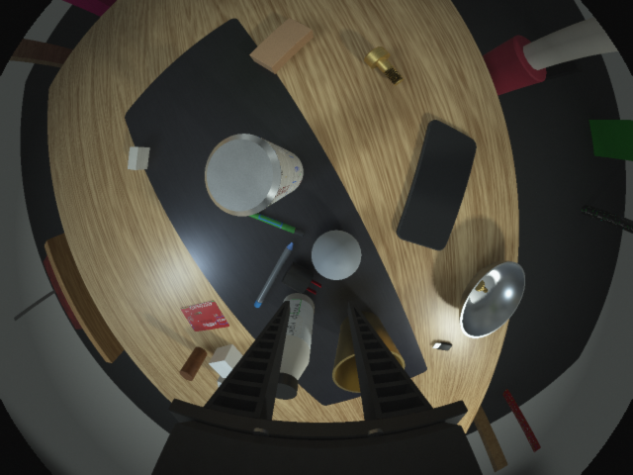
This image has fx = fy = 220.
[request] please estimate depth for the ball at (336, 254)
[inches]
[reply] about 8.8 inches
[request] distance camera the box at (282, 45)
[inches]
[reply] about 7.3 inches
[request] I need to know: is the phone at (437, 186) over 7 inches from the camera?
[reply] yes
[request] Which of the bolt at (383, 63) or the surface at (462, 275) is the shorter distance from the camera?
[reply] the bolt at (383, 63)
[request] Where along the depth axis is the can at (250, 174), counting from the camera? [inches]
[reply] about 4.9 inches
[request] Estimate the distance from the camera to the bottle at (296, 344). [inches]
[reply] about 8.1 inches
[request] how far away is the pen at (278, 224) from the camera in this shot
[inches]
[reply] about 10.4 inches
